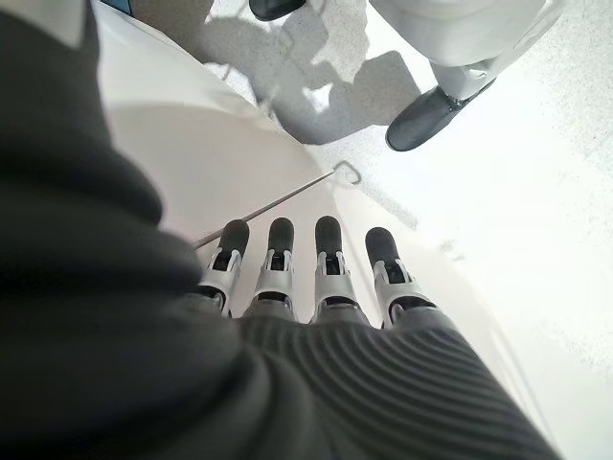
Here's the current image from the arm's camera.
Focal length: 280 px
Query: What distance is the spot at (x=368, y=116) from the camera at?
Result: Somewhere near 48.4 centimeters.
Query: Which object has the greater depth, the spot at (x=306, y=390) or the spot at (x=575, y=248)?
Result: It's the spot at (x=575, y=248).
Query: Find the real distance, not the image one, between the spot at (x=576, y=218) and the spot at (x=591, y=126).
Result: My estimate is 14.6 centimeters.
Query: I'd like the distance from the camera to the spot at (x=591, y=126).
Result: About 42.8 centimeters.
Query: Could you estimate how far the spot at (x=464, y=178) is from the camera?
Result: Roughly 49.1 centimeters.
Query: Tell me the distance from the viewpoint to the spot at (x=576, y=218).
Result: The depth is 45.3 centimeters.
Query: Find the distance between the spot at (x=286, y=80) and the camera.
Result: Somewhere near 50.2 centimeters.
